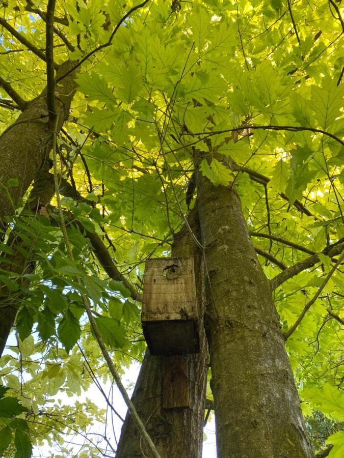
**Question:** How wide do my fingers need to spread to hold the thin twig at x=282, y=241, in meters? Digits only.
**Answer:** 0.016

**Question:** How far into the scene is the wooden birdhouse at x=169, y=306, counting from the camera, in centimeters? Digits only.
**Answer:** 113.8

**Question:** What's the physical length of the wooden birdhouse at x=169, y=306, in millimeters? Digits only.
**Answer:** 254

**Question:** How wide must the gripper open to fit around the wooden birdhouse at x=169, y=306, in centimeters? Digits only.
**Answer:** 14.3

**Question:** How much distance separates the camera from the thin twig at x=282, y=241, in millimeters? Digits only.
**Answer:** 1657

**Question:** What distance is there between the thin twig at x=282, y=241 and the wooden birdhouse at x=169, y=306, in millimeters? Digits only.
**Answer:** 685

